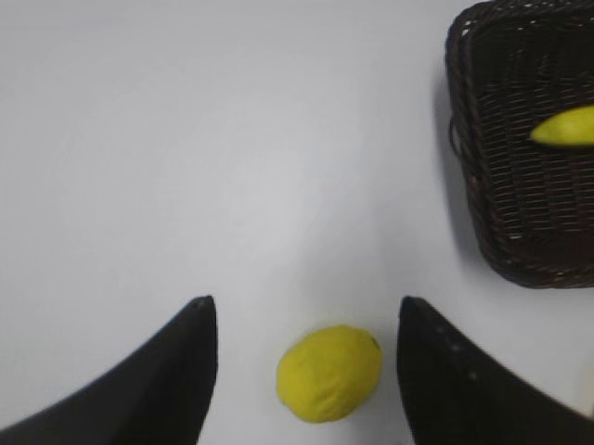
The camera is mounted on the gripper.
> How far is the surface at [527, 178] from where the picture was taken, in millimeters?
379
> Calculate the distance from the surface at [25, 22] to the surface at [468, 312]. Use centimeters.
49.7
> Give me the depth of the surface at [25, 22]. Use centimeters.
45.3
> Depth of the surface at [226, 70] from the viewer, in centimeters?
42.5
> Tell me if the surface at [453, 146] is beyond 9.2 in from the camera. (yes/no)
Yes
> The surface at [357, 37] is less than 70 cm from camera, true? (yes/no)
Yes
